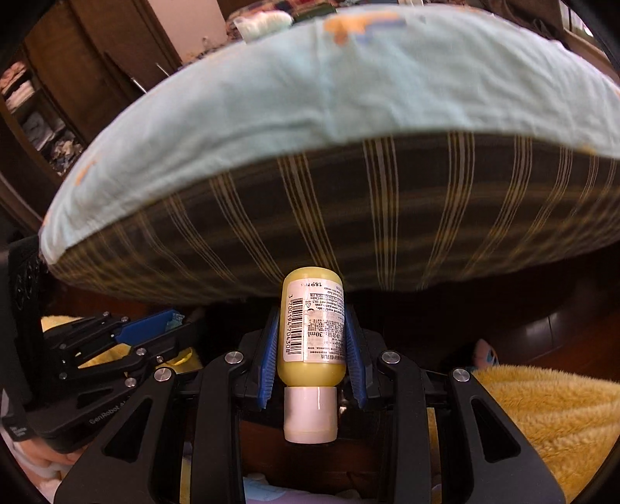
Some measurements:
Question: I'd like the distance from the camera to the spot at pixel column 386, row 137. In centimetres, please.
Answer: 8.7 centimetres

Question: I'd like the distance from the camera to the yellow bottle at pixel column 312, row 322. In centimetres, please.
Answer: 9.6 centimetres

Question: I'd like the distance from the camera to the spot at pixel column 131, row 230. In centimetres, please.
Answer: 14.7 centimetres

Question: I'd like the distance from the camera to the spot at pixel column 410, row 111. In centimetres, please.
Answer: 8.0 centimetres

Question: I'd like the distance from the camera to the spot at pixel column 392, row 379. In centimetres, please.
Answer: 6.7 centimetres

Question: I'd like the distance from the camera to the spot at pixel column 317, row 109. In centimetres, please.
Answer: 9.0 centimetres

